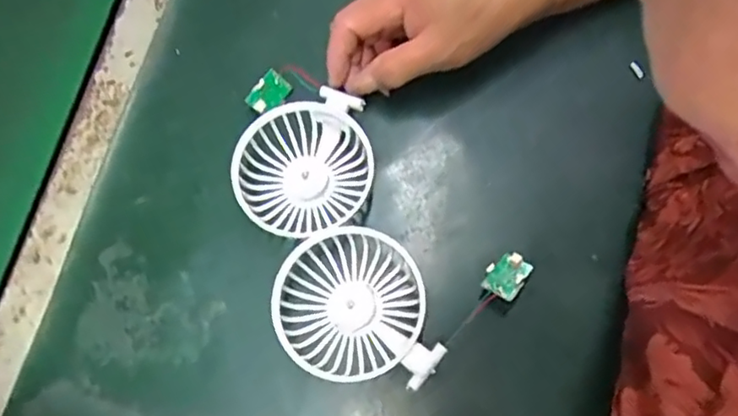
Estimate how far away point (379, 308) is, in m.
0.36
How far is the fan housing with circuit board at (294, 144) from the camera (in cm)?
40.9
